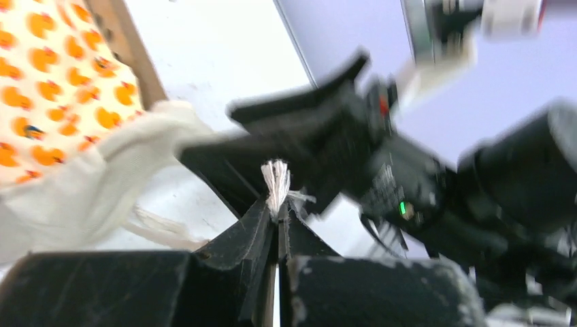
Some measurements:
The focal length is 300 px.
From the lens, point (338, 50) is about 65.9 centimetres away.
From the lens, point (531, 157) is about 13.6 centimetres away.
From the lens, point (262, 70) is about 55.1 centimetres away.
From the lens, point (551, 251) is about 16.3 centimetres away.
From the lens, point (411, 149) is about 18.4 centimetres away.
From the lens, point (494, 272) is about 18.9 centimetres away.
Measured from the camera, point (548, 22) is 44.6 centimetres away.
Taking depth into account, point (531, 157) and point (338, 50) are 58.3 centimetres apart.
